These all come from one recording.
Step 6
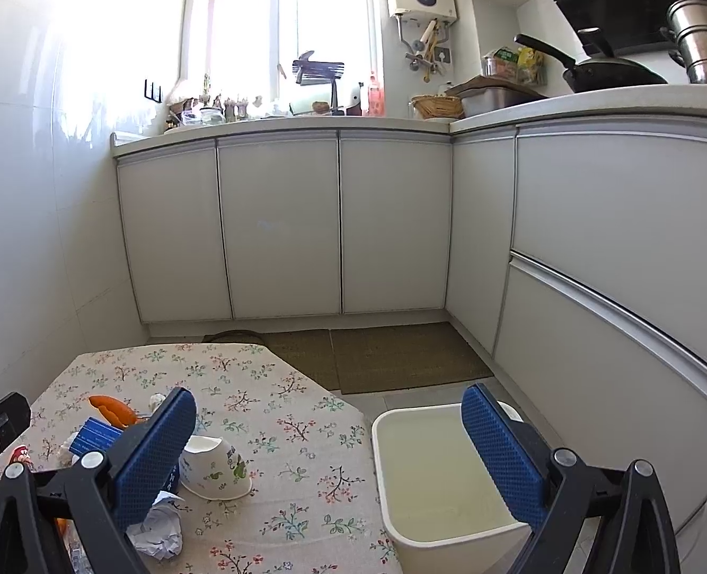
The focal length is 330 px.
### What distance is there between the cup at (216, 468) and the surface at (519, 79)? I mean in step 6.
It comes to 65.1 inches.

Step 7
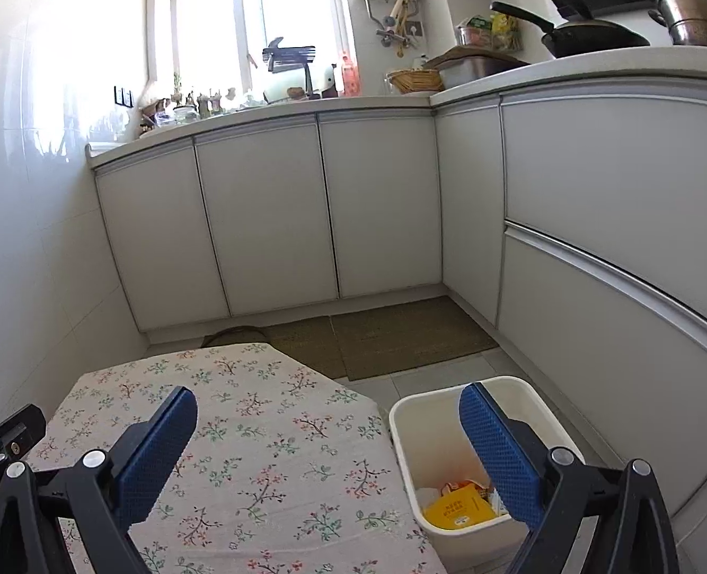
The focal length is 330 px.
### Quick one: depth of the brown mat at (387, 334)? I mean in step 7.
Around 42.4 inches.

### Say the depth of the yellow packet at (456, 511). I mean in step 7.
It's roughly 14.4 inches from the lens.

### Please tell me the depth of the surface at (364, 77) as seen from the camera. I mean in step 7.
The depth is 54.5 inches.

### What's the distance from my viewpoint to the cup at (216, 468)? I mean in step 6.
The depth is 10.8 inches.

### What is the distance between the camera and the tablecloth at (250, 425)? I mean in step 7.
16.3 inches from the camera.

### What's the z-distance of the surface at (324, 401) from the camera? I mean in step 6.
Around 18.8 inches.

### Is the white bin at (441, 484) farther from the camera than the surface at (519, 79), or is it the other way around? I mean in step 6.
That would be the surface at (519, 79).

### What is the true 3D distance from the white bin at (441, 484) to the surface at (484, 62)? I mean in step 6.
Roughly 61.8 inches.

